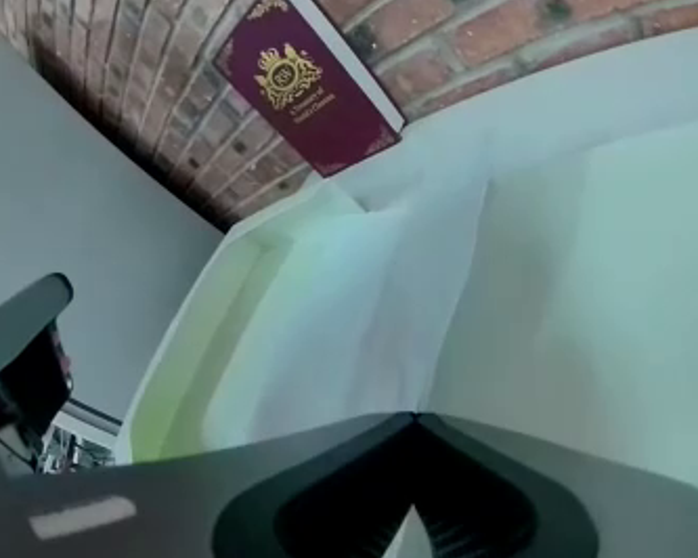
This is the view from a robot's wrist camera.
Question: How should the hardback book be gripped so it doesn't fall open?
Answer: Firmly across both closed covers

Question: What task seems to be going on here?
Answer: The gripper seems to be working with a pale, open container or folder next to a book, though the exact task isn't clear.

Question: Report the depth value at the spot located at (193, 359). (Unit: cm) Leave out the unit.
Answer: 38.6

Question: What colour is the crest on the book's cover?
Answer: The crest is gold.

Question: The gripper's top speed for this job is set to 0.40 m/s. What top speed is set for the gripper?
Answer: 0.40 m/s

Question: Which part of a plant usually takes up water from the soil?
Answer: The roots

